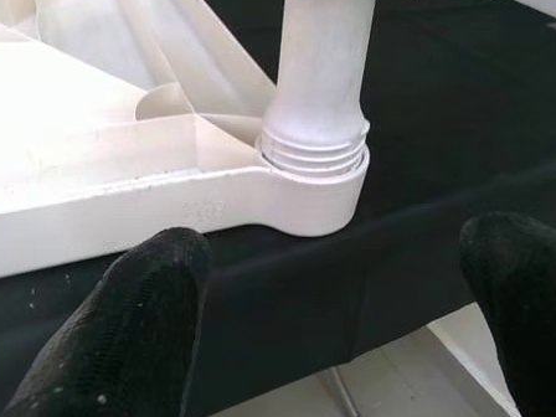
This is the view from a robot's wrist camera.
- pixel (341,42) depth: 19.8 cm.
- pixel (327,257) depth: 24.6 cm.
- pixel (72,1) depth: 43.5 cm.
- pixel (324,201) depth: 23.1 cm.
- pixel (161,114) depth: 27.5 cm.
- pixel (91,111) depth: 27.0 cm.
